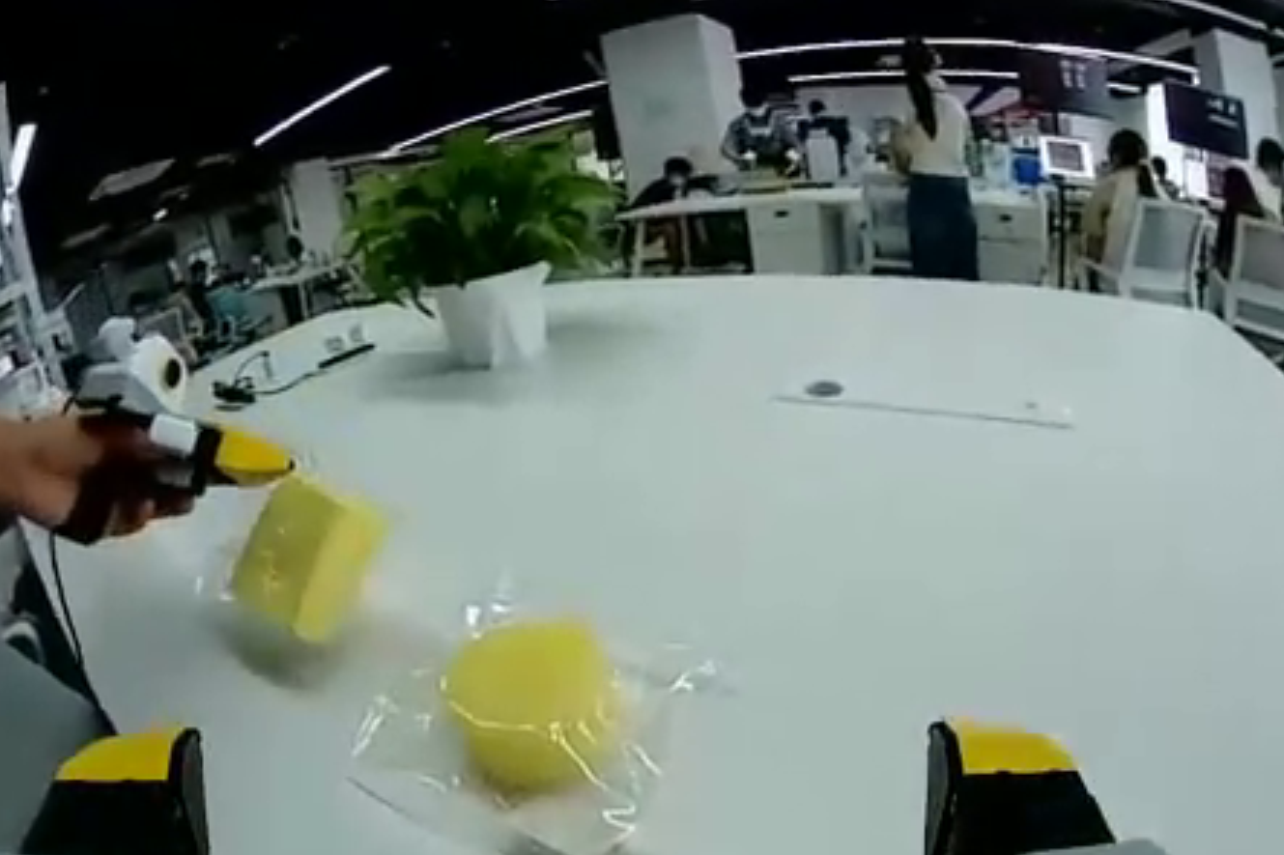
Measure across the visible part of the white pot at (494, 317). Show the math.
Actual span ≈ 13.4 cm
Opposite edges: (448, 333), (543, 310)
Apparent span = sqrt((543 - 448)^2 + (333 - 310)^2) = 98 px
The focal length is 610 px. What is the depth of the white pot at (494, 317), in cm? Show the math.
Distance from the camera = focal length * actual span / apparent span = 610 * 13.4 / 98 = 83.4 cm
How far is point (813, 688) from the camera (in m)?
0.261
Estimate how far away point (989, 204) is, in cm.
221.1
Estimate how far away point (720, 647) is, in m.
0.299
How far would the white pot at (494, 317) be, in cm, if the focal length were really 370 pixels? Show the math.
Distance from the camera = focal length * actual span / apparent span = 370 * 13.4 / 98 = 50.6 cm
